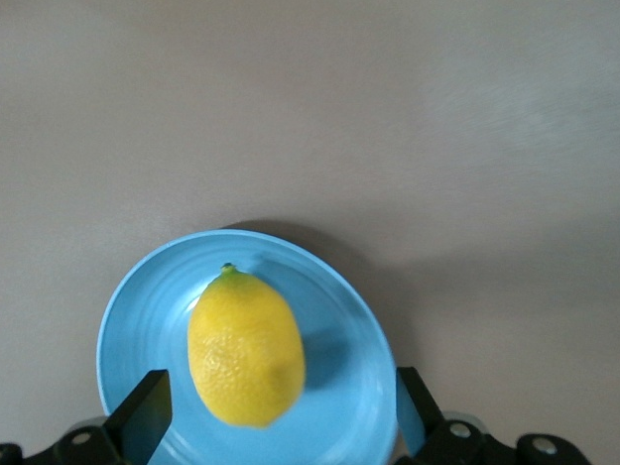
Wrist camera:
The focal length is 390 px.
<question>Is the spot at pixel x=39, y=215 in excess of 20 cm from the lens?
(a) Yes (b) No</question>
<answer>(a) Yes</answer>
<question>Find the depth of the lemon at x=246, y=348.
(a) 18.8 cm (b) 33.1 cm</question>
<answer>(a) 18.8 cm</answer>
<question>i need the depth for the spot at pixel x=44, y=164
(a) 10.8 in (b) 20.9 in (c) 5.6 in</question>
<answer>(a) 10.8 in</answer>
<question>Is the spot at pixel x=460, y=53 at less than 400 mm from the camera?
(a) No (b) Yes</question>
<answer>(b) Yes</answer>
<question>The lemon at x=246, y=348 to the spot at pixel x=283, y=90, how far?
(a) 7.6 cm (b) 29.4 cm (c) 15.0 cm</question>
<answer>(c) 15.0 cm</answer>
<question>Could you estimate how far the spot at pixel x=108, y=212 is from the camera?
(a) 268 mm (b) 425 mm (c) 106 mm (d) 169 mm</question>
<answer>(a) 268 mm</answer>
